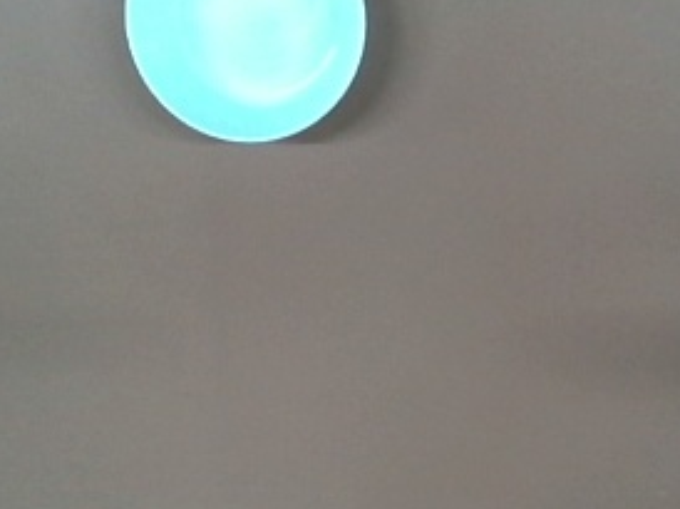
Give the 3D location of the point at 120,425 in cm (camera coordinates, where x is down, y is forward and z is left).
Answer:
(10.6, 59.9, 13.5)

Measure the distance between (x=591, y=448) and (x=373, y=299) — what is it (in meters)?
0.161

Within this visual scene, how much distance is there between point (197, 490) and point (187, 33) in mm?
279

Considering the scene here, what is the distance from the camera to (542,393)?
56.4 cm

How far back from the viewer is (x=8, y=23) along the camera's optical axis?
1.764 feet

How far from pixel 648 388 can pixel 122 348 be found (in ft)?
1.033

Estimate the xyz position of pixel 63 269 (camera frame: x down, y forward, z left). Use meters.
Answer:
(0.009, 0.574, 0.162)

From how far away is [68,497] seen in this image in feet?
2.022

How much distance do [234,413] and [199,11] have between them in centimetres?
23.7

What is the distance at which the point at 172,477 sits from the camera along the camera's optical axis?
0.604 meters

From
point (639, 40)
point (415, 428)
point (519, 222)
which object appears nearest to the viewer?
point (639, 40)

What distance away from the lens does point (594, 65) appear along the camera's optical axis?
20.14 inches

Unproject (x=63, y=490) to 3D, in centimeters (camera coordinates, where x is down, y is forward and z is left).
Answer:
(15.0, 61.6, 17.5)

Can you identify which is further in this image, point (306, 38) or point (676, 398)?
point (676, 398)

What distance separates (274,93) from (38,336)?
0.683ft

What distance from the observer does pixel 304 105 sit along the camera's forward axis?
51.1 centimetres

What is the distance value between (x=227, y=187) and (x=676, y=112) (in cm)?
25.2

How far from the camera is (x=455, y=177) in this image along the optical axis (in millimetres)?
536

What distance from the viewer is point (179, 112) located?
0.500 meters

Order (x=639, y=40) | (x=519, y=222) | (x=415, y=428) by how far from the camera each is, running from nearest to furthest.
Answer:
(x=639, y=40)
(x=519, y=222)
(x=415, y=428)

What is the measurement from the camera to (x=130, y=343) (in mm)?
583

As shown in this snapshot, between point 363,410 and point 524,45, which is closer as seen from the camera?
point 524,45

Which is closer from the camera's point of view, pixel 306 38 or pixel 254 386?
pixel 306 38
